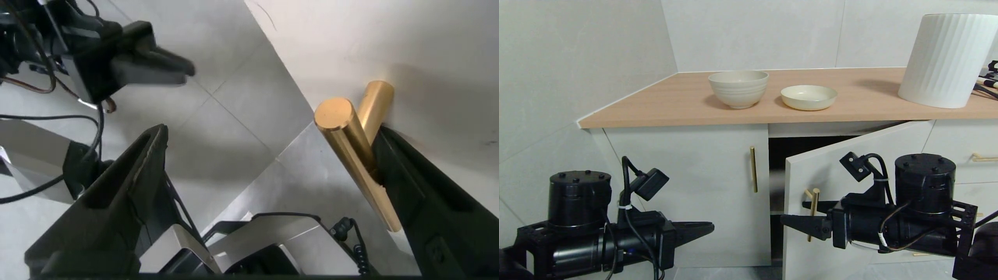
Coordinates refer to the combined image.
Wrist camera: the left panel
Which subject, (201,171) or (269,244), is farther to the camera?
(201,171)

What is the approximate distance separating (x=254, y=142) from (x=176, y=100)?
1.159ft

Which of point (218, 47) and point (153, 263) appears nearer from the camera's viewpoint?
point (153, 263)

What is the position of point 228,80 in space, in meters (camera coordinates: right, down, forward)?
(-0.062, -0.187, 0.815)

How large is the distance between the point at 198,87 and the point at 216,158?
1.014 feet

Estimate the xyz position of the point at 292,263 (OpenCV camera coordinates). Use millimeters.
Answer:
(117, 324, 664)

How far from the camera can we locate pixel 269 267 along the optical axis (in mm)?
681

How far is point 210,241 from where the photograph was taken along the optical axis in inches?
30.90

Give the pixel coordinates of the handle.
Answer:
(354,158)

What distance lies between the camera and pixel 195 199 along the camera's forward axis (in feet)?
3.418

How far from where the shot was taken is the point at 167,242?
0.445 meters

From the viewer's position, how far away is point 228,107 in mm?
860

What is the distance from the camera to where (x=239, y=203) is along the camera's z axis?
3.565 ft

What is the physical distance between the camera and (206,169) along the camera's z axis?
984 millimetres

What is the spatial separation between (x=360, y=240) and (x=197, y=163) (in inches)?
23.20

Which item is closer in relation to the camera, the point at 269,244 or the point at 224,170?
the point at 269,244

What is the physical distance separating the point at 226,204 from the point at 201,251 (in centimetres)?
68.1

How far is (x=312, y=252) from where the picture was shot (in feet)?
2.141
